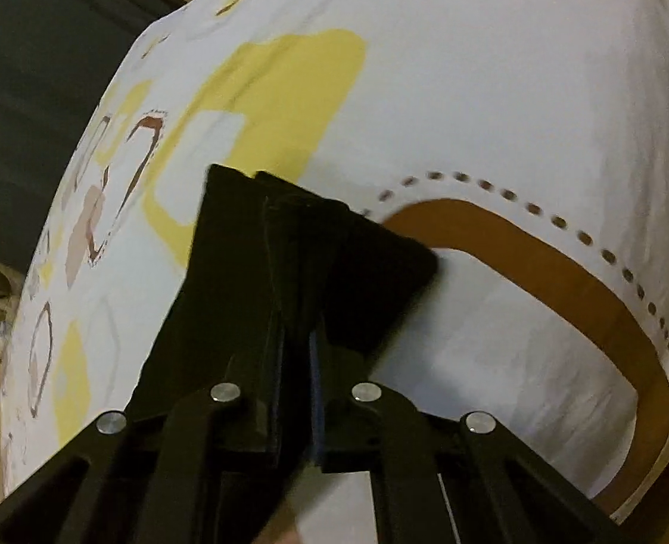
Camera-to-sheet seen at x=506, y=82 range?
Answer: 12.5 centimeters.
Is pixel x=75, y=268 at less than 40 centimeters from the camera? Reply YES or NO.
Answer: NO.
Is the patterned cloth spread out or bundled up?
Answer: The patterned cloth is spread out.
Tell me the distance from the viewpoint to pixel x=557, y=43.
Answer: 11.1 centimeters.
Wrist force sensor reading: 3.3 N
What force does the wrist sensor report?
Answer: The wrist sensor reports a force of 3.3 N.
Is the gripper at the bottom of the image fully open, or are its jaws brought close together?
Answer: The jaws of the gripper are brought close together, with only a narrow gap between them.
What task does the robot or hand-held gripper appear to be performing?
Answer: It appears to be grasping or handling a piece of dark fabric that lies on a patterned cloth.
